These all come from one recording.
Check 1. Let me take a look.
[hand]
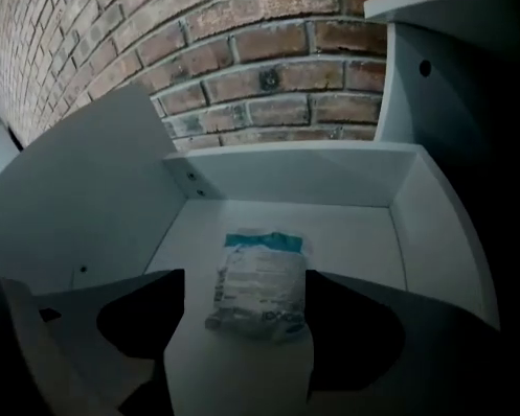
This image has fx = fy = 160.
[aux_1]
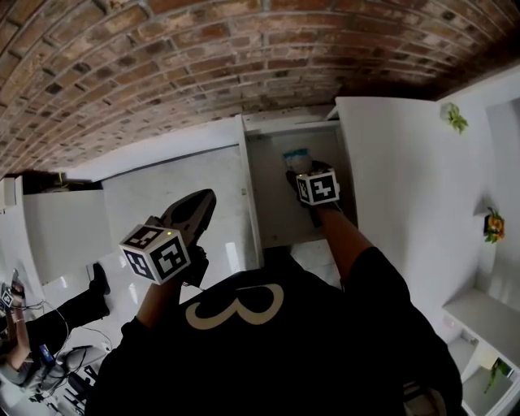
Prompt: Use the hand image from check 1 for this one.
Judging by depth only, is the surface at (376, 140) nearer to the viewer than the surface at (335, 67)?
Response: Yes

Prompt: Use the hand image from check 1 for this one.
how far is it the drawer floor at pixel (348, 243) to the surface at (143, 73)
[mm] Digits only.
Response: 458

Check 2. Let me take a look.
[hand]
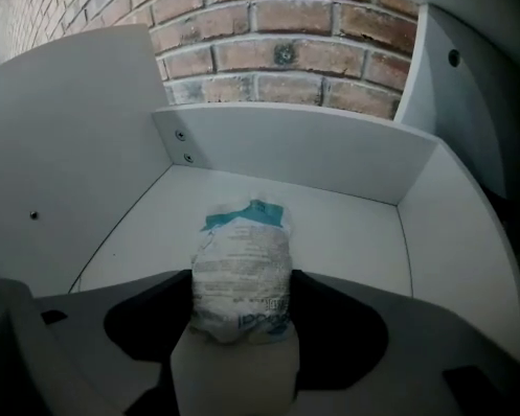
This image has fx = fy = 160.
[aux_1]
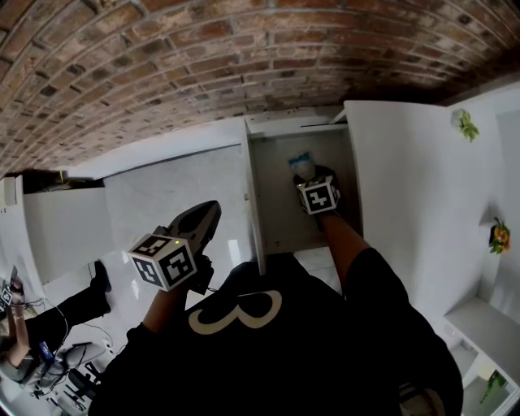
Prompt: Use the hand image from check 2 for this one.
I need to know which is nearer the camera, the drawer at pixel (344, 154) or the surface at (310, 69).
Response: drawer at pixel (344, 154)

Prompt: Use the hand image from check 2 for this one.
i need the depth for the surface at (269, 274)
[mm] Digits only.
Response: 84

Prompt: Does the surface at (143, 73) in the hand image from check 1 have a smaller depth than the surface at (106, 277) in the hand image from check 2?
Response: No

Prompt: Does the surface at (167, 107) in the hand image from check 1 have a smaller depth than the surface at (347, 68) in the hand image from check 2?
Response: No

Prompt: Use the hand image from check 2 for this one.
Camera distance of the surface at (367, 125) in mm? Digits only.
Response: 101

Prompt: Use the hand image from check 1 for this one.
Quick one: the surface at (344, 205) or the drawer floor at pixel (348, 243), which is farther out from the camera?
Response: surface at (344, 205)

